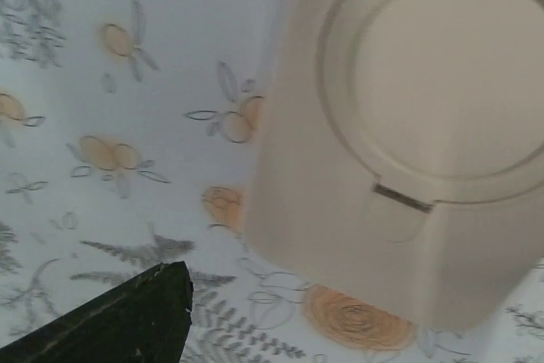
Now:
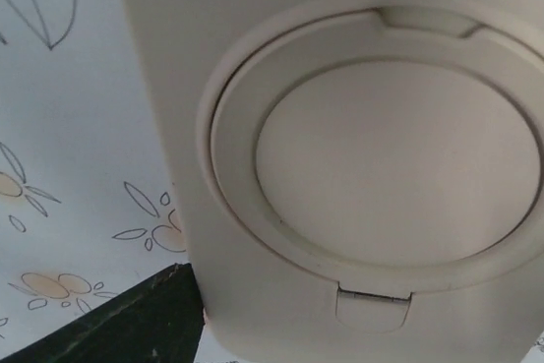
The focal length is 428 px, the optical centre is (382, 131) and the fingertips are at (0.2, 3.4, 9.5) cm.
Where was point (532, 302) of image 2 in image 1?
[524, 238]
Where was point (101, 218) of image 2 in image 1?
[184, 94]
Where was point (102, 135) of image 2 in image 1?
[224, 14]
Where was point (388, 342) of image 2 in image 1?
[399, 253]
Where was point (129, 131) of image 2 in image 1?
[247, 15]
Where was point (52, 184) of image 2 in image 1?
[159, 51]
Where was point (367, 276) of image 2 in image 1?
[404, 175]
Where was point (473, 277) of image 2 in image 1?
[493, 196]
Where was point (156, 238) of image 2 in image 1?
[223, 124]
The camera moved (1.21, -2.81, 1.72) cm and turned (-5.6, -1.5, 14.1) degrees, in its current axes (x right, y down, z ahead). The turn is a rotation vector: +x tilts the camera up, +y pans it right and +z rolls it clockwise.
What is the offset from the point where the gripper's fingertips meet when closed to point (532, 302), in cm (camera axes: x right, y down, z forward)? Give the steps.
Match in image 1: (524, 238)
Lens distortion: small
With the camera's turn undone = (524, 238) rotated by (5.6, 1.5, -14.1) degrees = (551, 157)
Parallax in y = 157 - 302 = -145 px
Pixels from centre = 157 - 131 = 26 px
Depth = (focal length · move down - pixels from centre · move ahead) / parallax = (428 · (-2.81) - 26 · 1.72) / (-145) = (-1202.68 - 44.72) / (-145) = -1247.4 / (-145) = 8.6 cm
Right of the camera = (x - centre x) · depth / focal length = (532 - 382) · 8.6 / 428 = 3.0 cm
Down from the camera = (y - centre y) · depth / focal length = (302 - 131) · 8.6 / 428 = 3.4 cm
Offset = (right, down, depth) - fingertips = (3.0, 3.4, 8.6) - (0.2, 3.4, 9.5) = (2.8, 0.0, -0.9) cm
Between the fingers? maybe
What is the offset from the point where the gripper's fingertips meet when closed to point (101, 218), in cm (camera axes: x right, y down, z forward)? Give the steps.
Match in image 1: (184, 94)
Lens distortion: small
With the camera's turn undone = (184, 94) rotated by (5.6, 1.5, -14.1) degrees = (188, 101)
Parallax in y = 101 - 218 = -117 px
Pixels from centre = 101 - 131 = -30 px
Depth = (focal length · move down - pixels from centre · move ahead) / parallax = (428 · (-2.81) - (-30) · 1.72) / (-117) = (-1202.68 - (-51.6)) / (-117) = -1151.08 / (-117) = 9.8 cm
Right of the camera = (x - centre x) · depth / focal length = (101 - 382) · 9.8 / 428 = -6.4 cm
Down from the camera = (y - centre y) · depth / focal length = (218 - 131) · 9.8 / 428 = 2.0 cm
Offset = (right, down, depth) - fingertips = (-6.4, 2.0, 9.8) - (0.2, 3.4, 9.5) = (-6.6, -1.4, 0.3) cm
Between the fingers? no
